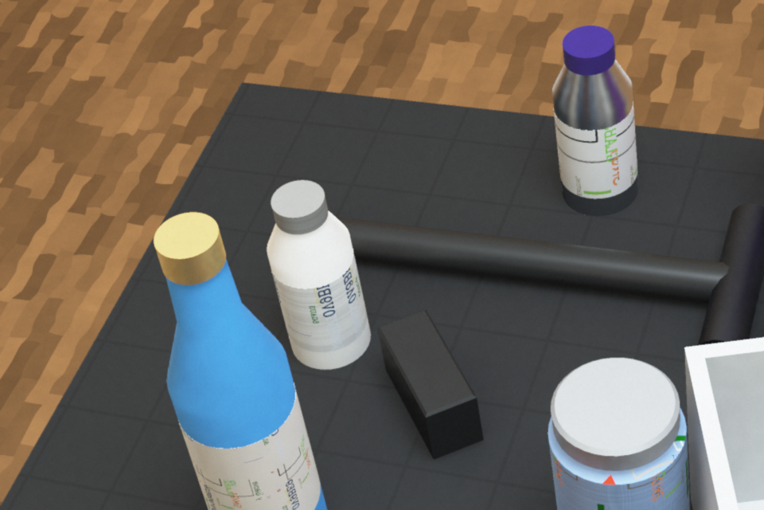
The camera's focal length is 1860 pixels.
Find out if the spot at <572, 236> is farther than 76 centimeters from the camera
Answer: yes
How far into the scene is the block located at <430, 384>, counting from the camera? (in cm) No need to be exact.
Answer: 102 centimeters
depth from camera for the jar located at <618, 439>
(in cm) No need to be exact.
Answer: 86 centimeters
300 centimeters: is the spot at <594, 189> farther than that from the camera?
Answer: no
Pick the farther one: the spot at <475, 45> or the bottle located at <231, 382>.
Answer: the spot at <475, 45>
